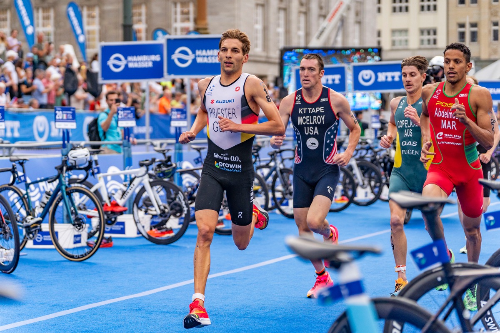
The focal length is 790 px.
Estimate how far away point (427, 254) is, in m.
3.582
